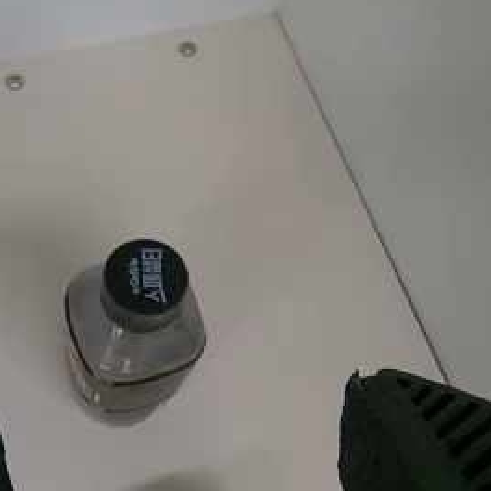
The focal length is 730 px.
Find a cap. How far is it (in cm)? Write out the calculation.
Pixel: (147, 276)
Endpoints: (146, 239), (146, 328)
Span in pixels = 328 - 239 = 89 px
Real span: about 4.1 cm
Depth = focal length * real span / span in pixels = 730 * 4.1 / 89 = 33.6 cm
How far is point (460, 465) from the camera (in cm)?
8.8
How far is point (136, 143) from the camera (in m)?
0.545
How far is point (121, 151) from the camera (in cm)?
54.1
